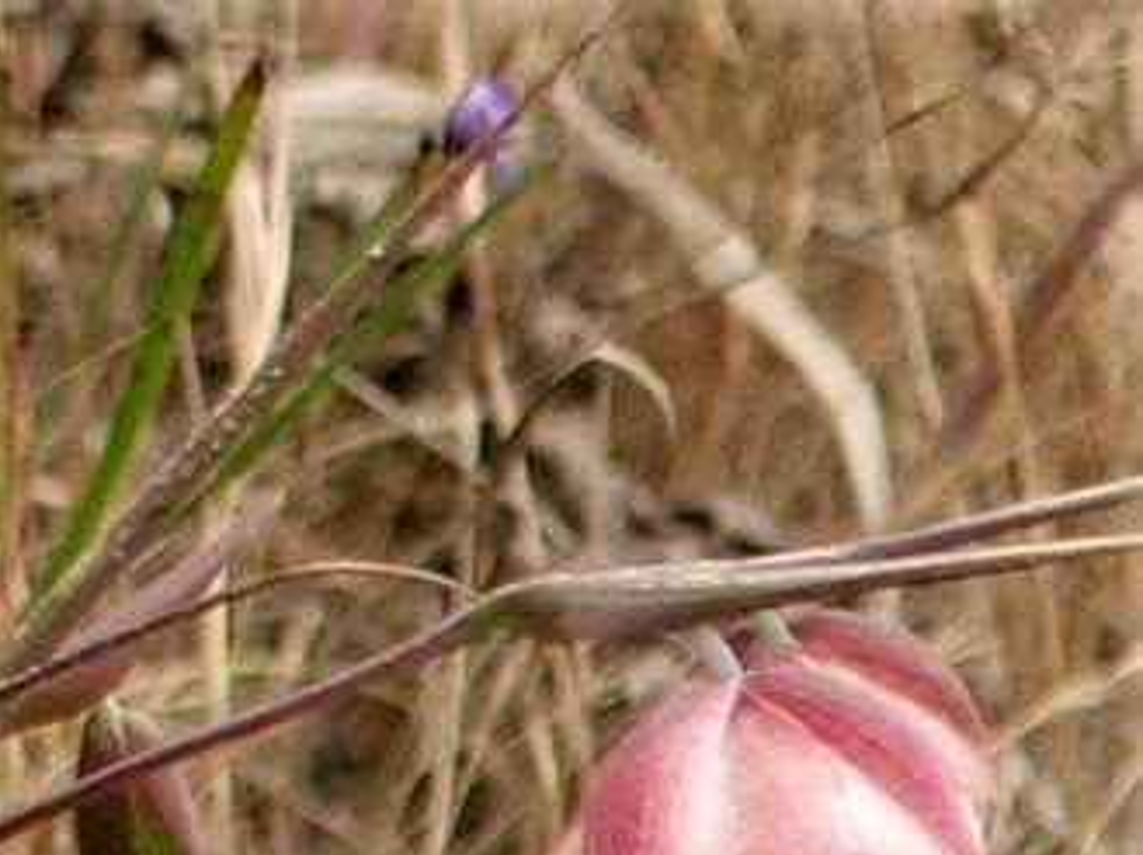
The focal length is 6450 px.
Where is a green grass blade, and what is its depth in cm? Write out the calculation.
Position in the image: (161, 328)
Opposite edges: (36, 599), (258, 64)
Apparent size = sqrt((258 - 36)^2 + (599 - 64)^2) = 579 px
Actual size ≈ 3.3 cm
Distance from the camera = focal length * actual size / apparent size = 6450 * 3.3 / 579 = 36.8 cm
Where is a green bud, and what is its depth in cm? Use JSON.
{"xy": [140, 846], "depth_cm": 33.2}
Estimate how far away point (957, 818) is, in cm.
28.9
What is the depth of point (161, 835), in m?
0.331
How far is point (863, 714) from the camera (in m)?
0.291
